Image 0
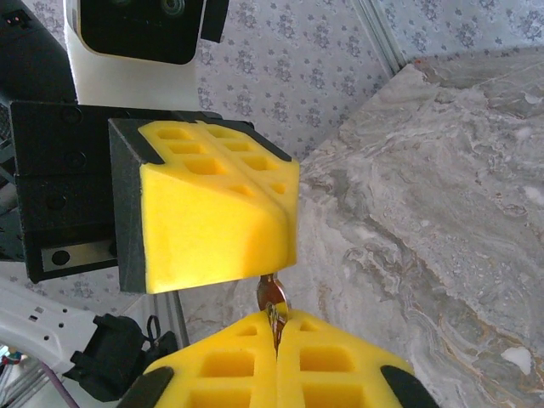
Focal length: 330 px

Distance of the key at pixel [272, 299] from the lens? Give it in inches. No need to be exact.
3

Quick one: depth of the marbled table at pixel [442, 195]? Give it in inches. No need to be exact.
17

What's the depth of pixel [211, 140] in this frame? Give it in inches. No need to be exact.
4

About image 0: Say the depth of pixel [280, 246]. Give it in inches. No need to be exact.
3

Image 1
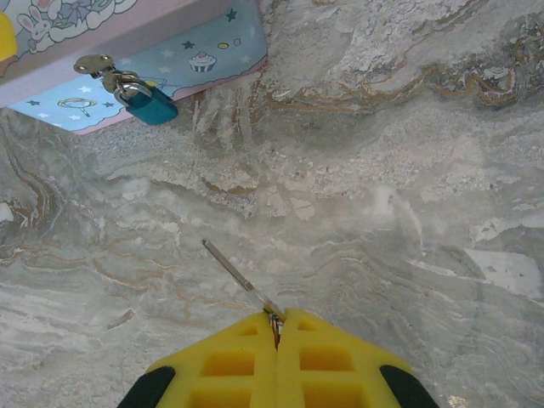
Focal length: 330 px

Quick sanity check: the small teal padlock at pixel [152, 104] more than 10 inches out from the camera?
nope

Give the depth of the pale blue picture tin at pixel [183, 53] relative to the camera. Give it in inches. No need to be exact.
7

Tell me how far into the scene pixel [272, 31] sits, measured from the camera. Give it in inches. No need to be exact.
9

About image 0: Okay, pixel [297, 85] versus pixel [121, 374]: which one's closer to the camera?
pixel [121, 374]

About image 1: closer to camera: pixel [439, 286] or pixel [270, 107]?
pixel [439, 286]

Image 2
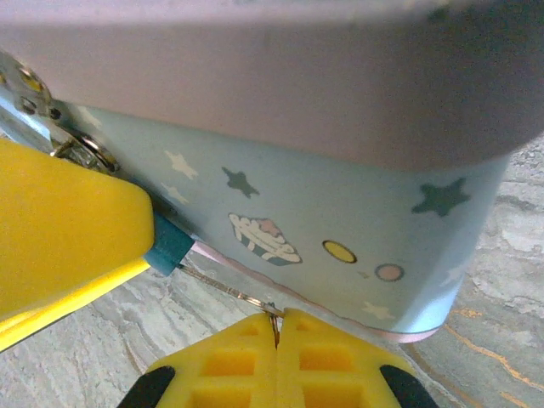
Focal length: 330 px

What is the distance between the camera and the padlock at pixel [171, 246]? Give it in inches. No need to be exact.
3

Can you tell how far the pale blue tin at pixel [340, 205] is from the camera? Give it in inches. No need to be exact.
2

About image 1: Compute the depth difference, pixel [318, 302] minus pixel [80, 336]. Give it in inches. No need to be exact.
-2

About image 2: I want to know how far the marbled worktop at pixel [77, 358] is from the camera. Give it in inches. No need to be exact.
7

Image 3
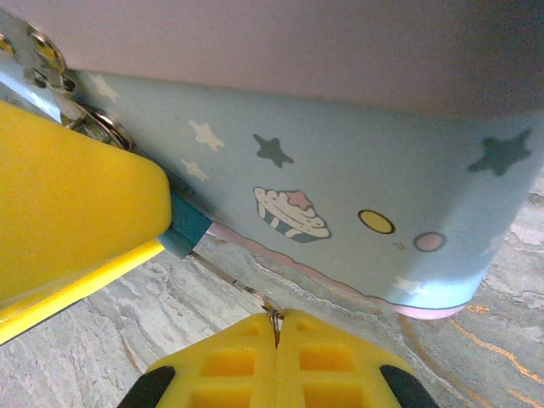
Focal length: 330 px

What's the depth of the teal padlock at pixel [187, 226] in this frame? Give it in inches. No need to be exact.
3

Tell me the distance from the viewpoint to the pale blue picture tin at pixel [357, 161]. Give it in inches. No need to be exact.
2

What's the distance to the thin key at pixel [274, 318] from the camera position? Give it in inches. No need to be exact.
3

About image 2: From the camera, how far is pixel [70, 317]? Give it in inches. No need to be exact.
7

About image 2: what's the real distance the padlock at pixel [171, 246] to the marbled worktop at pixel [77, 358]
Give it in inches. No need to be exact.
6

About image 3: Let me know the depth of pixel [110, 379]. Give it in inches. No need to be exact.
6

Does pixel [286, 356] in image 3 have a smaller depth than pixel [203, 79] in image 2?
nope

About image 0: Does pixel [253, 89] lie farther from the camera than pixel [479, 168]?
yep

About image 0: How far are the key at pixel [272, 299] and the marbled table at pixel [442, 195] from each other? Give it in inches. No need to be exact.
16

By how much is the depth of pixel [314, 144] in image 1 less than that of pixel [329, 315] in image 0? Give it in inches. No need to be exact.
8

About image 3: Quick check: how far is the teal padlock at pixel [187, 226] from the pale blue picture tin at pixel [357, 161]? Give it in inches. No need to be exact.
2

